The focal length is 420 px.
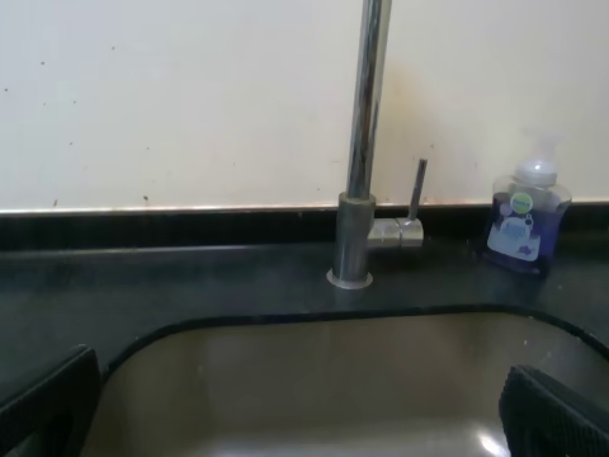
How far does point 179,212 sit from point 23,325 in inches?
7.42

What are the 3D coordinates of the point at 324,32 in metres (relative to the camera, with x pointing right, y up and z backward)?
(0.021, 0.206, -0.438)

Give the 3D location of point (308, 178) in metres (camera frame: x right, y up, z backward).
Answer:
(0.005, 0.060, -0.500)

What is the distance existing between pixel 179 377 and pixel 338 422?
165mm

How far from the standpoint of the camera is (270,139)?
476 millimetres

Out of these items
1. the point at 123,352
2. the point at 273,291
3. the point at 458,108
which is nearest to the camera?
the point at 123,352

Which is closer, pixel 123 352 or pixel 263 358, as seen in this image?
pixel 123 352

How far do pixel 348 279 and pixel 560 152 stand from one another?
0.338m

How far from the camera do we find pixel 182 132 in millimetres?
460

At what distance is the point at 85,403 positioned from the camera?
0.300ft

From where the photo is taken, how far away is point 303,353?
1.281 feet

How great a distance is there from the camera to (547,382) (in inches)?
3.34

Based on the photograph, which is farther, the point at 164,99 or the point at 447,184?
the point at 447,184

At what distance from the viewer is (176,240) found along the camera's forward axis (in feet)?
1.618

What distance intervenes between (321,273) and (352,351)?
3.60 inches

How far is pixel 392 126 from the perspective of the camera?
1.607 feet

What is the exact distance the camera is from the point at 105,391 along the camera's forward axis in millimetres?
306
